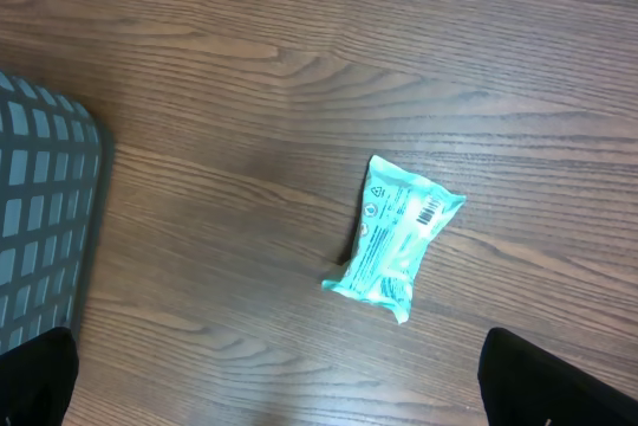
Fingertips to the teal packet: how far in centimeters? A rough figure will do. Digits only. 26
